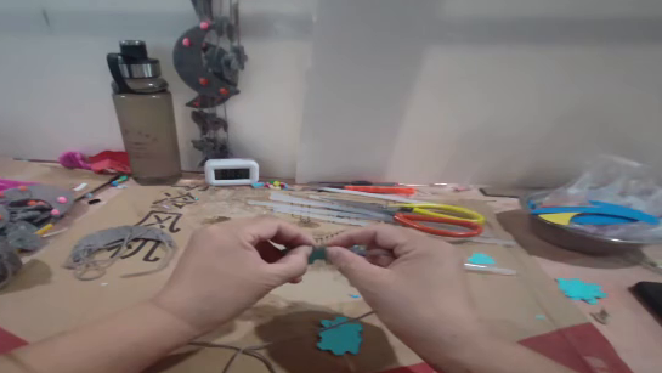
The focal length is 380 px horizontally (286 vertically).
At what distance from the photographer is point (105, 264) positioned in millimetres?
357

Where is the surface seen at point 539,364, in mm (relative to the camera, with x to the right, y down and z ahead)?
(109, 125, 209)

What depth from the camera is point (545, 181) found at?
739 mm

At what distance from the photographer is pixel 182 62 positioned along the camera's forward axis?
53.9 centimetres

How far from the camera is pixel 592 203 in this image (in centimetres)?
58.5

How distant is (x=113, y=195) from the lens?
1.766ft

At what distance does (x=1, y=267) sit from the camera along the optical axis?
0.295 metres

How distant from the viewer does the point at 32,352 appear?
0.165 metres

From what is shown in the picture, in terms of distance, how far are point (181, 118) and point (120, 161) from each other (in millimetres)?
144

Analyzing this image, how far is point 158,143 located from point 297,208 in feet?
0.788

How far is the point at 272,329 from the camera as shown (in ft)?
0.980

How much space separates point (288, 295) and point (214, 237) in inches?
6.19

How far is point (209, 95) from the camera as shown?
1.852ft

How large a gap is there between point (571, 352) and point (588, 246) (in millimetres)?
260

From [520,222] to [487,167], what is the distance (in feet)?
0.505

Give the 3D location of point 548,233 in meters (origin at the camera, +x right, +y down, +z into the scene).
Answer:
(0.273, 0.088, 0.569)

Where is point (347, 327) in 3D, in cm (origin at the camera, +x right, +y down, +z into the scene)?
(1.5, 15.6, 30.9)
